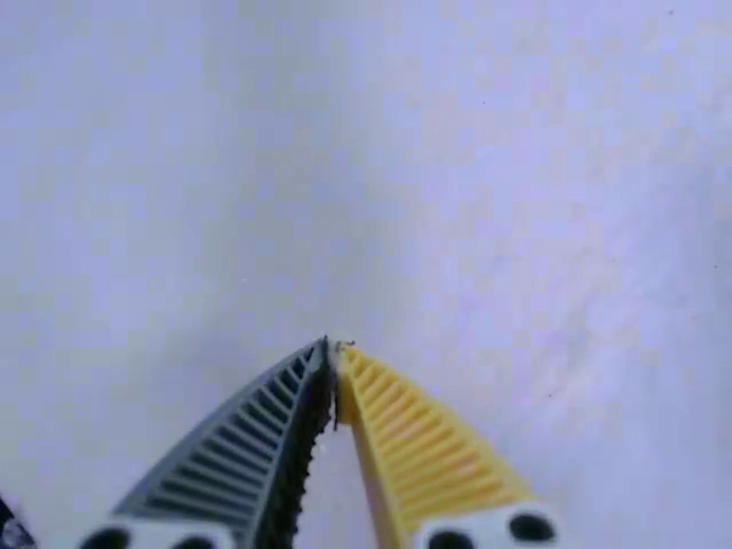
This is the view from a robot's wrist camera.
Guess how far the spot at pixel column 307, row 297 is from the lens.
[A] 26.5 centimeters
[B] 55.8 centimeters
[C] 38.5 centimeters
[D] 18.3 centimeters
Answer:
[D] 18.3 centimeters
In this picture, how far from the camera is the spot at pixel column 586, row 222?
[A] 7.8 centimeters
[B] 35.9 centimeters
[C] 16.8 centimeters
Answer:
[C] 16.8 centimeters
Which lies at the greater depth: the spot at pixel column 703, row 90 or the spot at pixel column 168, row 509?
[A] the spot at pixel column 168, row 509
[B] the spot at pixel column 703, row 90
Answer:
[B] the spot at pixel column 703, row 90
How far is the spot at pixel column 168, row 509 away from the spot at pixel column 307, row 297?
[A] 10.9 centimeters
[B] 5.3 centimeters
[C] 7.6 centimeters
Answer:
[A] 10.9 centimeters
Let me check the distance from the spot at pixel column 378, row 193 to the spot at pixel column 703, row 90.
[A] 11.0 centimeters
[B] 6.2 centimeters
Answer:
[A] 11.0 centimeters
